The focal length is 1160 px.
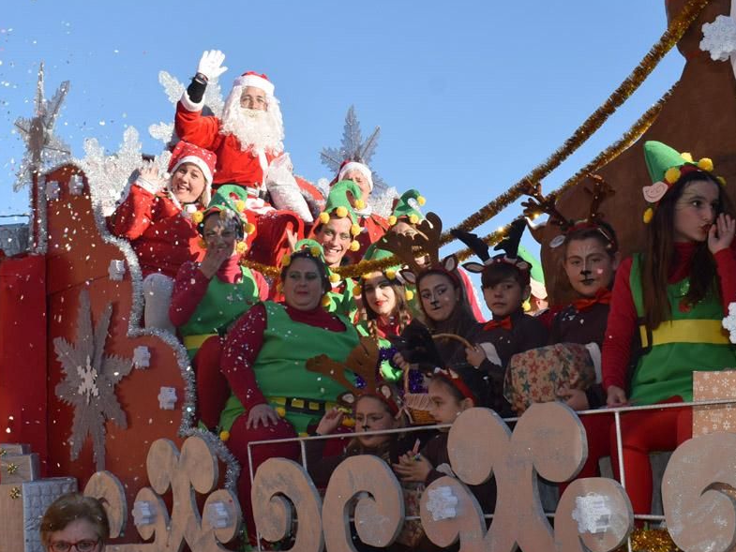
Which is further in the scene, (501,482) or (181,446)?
(181,446)

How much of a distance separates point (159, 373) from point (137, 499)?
54 cm

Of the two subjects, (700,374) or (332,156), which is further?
(332,156)

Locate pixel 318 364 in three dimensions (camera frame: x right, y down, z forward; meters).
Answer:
(-0.20, 0.35, 4.56)

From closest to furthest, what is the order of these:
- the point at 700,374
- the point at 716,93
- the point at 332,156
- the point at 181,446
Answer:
the point at 700,374 → the point at 716,93 → the point at 181,446 → the point at 332,156

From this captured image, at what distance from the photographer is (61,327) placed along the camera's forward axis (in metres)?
5.84

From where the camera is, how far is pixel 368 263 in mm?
5401

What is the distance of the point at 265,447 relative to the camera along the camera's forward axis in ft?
14.5

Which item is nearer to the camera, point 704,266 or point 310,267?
point 704,266

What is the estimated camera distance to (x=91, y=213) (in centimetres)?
562

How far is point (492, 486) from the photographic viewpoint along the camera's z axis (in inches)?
143

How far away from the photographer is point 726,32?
116 inches

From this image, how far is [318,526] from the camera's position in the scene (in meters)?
3.90

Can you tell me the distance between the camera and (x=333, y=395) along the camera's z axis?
469 centimetres

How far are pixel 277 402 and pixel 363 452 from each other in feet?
2.38

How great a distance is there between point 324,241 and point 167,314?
5.76 ft

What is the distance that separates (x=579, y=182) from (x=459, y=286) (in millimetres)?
598

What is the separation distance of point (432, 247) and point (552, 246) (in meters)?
0.49

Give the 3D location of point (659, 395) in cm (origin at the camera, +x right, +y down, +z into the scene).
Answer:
(78, 32, 314)

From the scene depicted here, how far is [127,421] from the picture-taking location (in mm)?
5177

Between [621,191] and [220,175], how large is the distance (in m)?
4.24

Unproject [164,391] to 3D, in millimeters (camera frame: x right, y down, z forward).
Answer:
(-864, 490, 4894)

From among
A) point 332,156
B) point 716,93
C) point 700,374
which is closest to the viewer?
point 700,374
